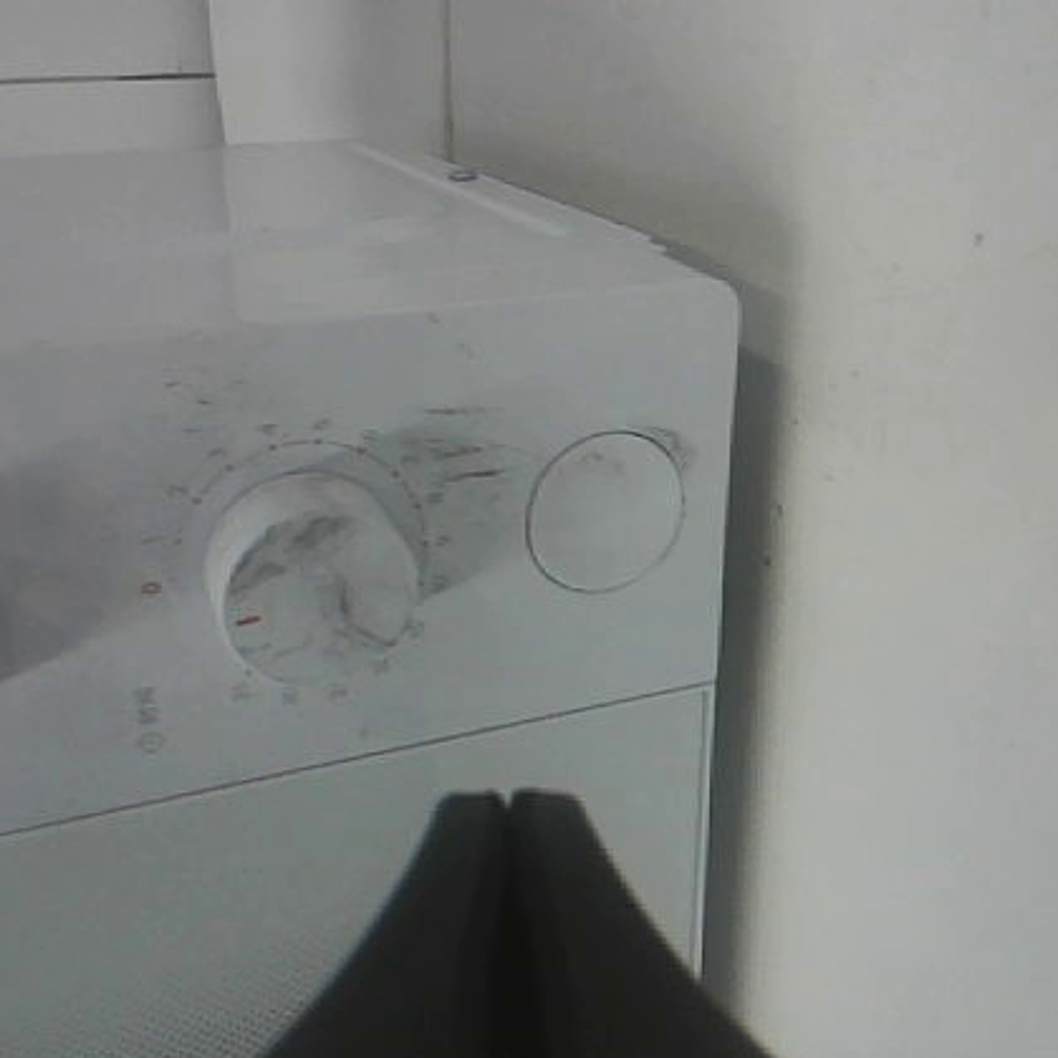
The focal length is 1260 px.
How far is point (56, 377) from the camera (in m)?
0.213
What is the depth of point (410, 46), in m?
0.490
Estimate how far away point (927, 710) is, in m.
0.244
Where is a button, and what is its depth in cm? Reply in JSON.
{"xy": [607, 511], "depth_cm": 26.0}
